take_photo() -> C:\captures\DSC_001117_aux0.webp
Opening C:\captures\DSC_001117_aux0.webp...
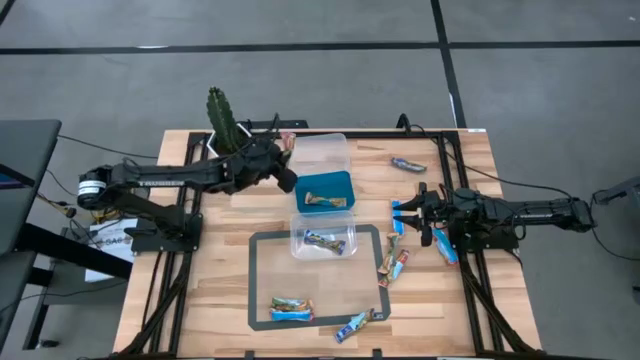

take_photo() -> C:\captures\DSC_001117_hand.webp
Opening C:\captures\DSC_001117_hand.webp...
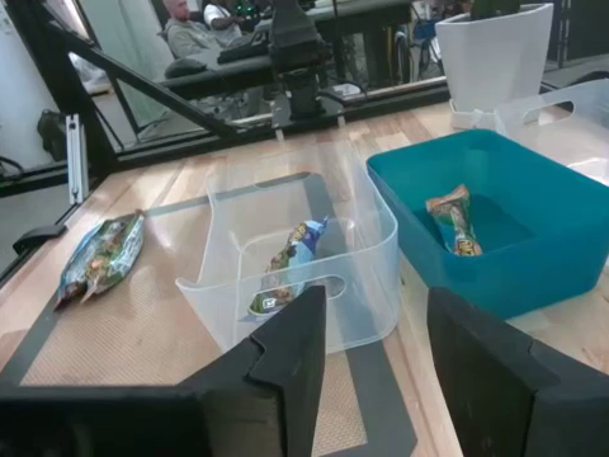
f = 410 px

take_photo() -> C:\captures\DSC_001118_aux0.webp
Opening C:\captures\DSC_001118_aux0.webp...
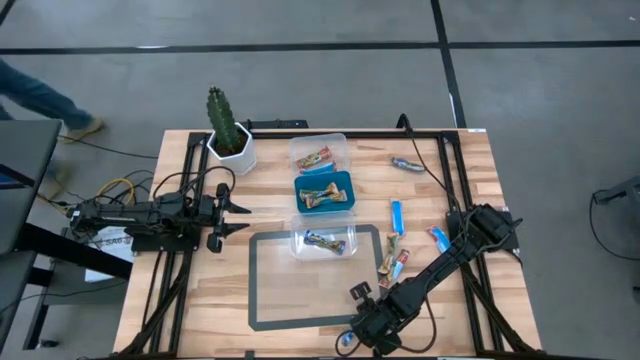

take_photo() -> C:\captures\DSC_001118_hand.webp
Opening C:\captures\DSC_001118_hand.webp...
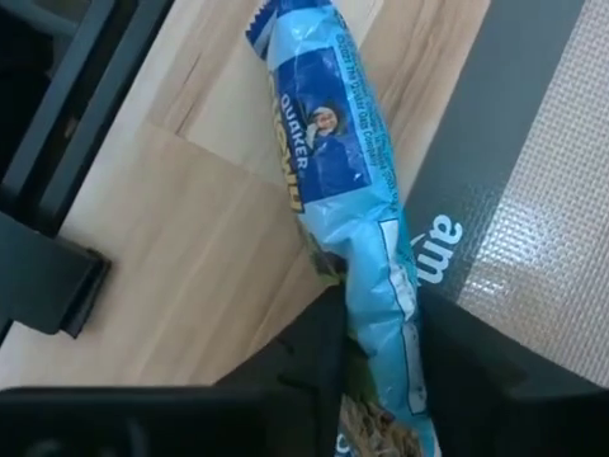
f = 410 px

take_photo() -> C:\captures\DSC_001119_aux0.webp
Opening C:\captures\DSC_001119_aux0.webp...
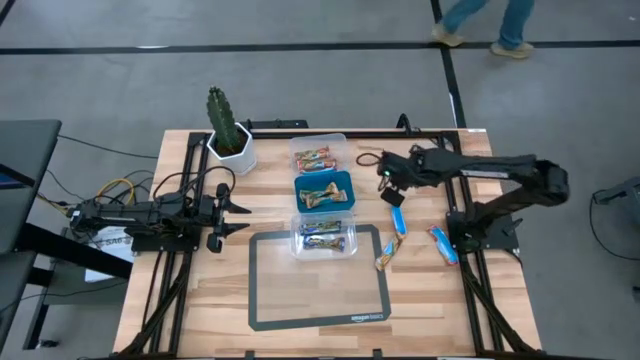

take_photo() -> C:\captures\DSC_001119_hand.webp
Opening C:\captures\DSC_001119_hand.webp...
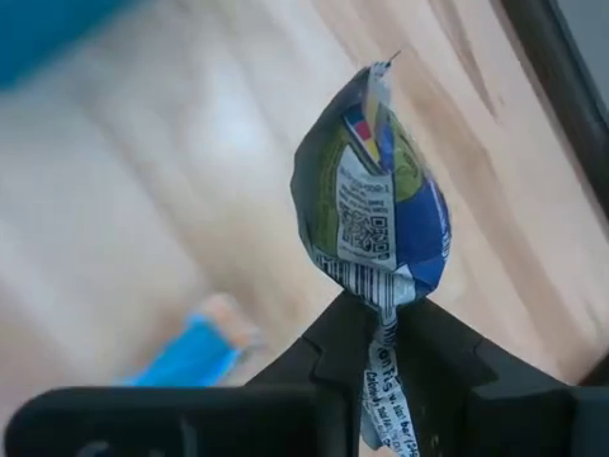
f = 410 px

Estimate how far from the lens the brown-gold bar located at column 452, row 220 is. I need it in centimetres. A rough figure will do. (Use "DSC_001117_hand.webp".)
Somewhere near 34 cm.
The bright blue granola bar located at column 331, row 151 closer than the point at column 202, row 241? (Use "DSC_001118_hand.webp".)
Yes
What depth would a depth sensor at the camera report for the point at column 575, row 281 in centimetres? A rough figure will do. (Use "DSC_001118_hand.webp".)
About 11 cm.
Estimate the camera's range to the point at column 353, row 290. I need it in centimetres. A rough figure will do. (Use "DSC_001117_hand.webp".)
25 cm.
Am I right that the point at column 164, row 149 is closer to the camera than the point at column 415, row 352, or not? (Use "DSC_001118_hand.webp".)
No
